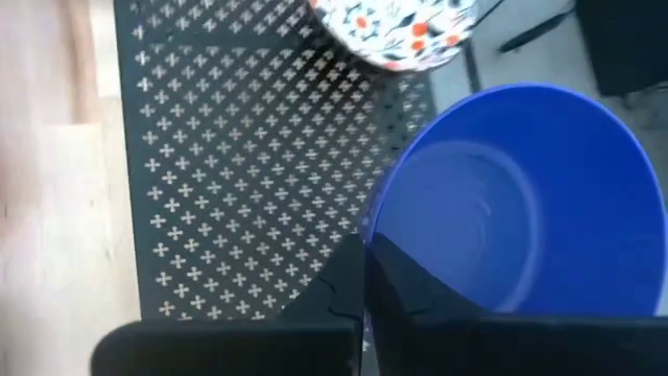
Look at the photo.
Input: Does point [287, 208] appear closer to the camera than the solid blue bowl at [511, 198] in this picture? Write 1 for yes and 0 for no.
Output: 0
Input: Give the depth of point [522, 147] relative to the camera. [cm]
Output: 14.0 centimeters
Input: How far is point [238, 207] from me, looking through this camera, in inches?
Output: 7.8 inches
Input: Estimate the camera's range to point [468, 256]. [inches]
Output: 5.7 inches
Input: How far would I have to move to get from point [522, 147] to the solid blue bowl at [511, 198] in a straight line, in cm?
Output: 2.3 centimeters
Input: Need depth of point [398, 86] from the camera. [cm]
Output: 25.0 centimeters
